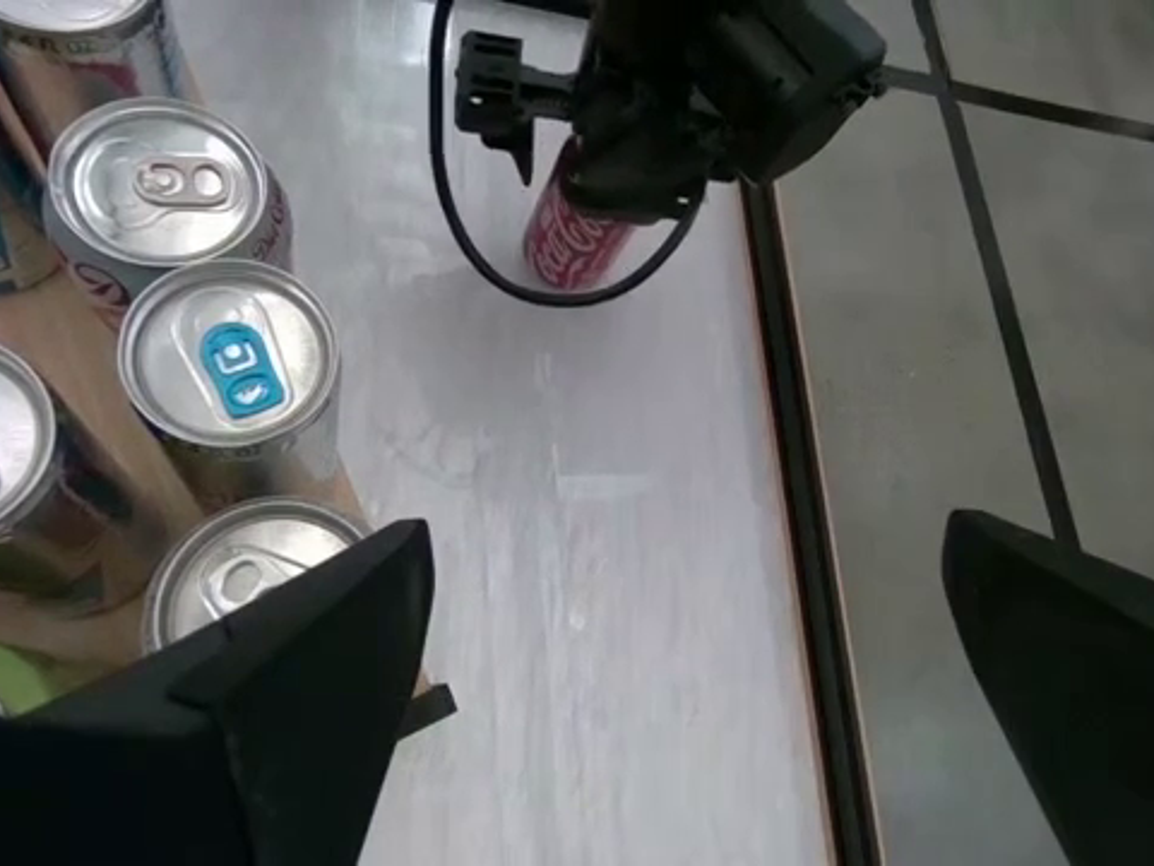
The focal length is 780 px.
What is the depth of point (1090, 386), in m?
1.958
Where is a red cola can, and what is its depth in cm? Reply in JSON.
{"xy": [573, 241], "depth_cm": 45.6}
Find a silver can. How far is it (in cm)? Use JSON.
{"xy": [227, 345], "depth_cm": 19.7}
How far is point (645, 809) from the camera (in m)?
0.465
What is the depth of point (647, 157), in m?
0.373
